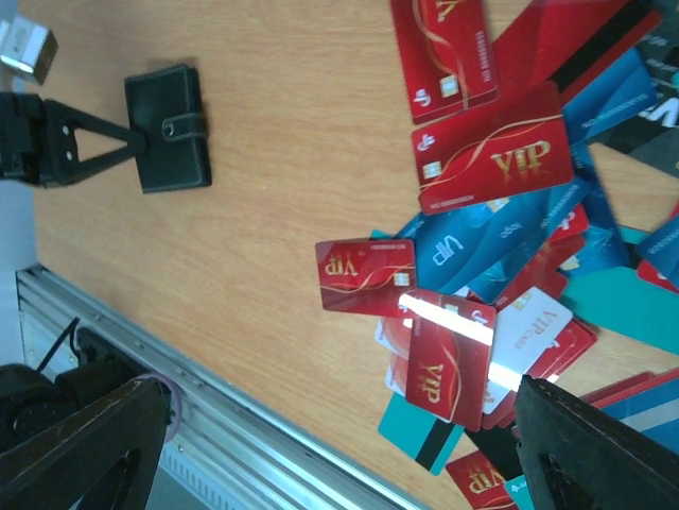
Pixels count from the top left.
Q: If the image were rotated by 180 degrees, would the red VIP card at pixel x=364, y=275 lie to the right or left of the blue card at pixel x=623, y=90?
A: right
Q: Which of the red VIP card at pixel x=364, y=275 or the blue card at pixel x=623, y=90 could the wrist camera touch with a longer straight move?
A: the red VIP card
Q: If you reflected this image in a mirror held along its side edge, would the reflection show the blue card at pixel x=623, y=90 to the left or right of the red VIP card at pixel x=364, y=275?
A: left
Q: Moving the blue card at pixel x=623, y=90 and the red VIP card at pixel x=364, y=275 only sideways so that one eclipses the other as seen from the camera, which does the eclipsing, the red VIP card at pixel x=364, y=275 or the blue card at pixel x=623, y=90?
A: the blue card
